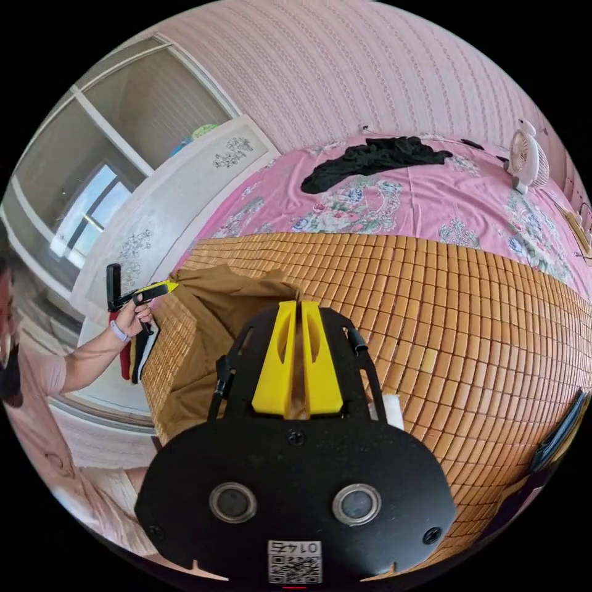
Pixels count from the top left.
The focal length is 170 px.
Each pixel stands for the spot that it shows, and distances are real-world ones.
**Please estimate how far the spot at pixel (x=368, y=193) lies from the spot at pixel (x=168, y=230).**
99.7 cm

**How far does the camera sit from the spot at pixel (x=387, y=227)?**
33.9 cm

**What's the camera's distance to the spot at pixel (x=345, y=236)?**
38.3 cm

**So how much further back is the spot at pixel (x=168, y=230) than the spot at pixel (x=439, y=359), then?**
57.0 cm

**Check the photo: how much farther is the spot at pixel (x=242, y=183) than the spot at pixel (x=291, y=250)?**
53.9 cm

